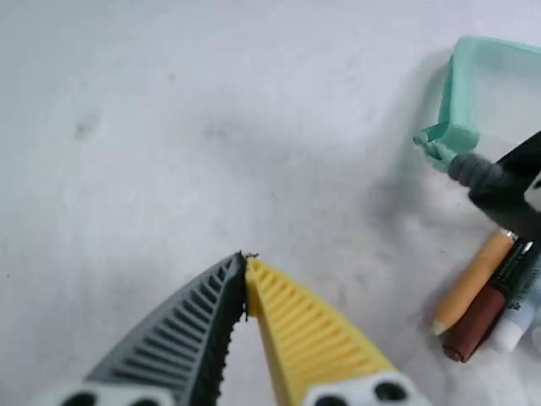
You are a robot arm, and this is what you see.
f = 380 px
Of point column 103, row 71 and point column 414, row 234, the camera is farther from point column 103, row 71.
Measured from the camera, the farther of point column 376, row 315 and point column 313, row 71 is point column 313, row 71.
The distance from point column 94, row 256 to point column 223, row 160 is 0.088 m.
